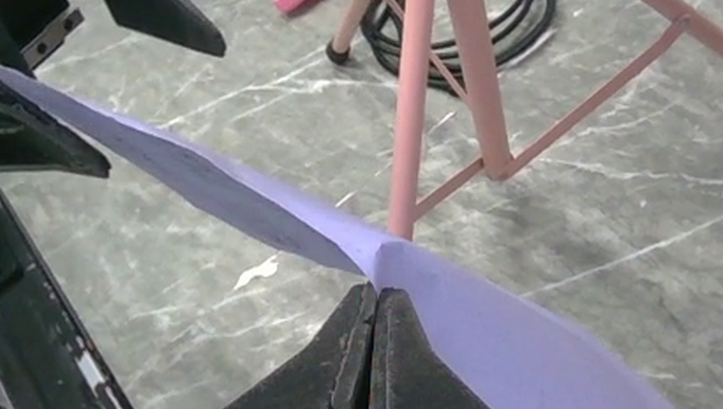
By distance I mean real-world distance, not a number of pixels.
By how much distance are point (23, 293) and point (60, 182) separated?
10.9 cm

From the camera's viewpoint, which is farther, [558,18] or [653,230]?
[558,18]

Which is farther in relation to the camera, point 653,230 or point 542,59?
point 542,59

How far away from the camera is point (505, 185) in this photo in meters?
0.546

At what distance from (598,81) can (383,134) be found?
17.0 centimetres

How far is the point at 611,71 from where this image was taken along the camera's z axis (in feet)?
1.897

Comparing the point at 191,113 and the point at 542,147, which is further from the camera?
the point at 191,113

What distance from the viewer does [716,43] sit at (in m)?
0.450

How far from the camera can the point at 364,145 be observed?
0.602 meters

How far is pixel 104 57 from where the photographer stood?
0.755m

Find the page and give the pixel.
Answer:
(529, 372)

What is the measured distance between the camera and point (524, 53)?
61.2 cm

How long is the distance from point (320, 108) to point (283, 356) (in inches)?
8.64

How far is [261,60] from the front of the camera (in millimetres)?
690

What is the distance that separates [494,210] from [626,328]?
125mm

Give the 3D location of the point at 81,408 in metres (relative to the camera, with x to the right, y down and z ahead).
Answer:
(-0.191, 0.140, 0.535)

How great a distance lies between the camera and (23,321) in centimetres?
59.1

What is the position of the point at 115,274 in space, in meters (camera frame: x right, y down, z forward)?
(-0.187, 0.053, 0.596)
